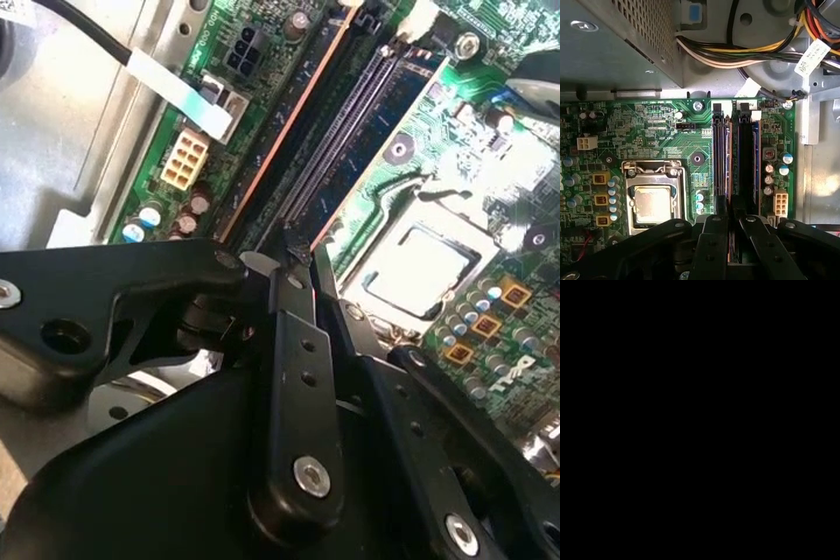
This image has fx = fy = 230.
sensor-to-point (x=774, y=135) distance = 18.6 cm
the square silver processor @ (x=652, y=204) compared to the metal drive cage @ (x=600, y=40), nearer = The metal drive cage
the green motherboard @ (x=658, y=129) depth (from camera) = 19.3 cm
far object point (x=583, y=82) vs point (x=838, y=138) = Point (x=838, y=138)
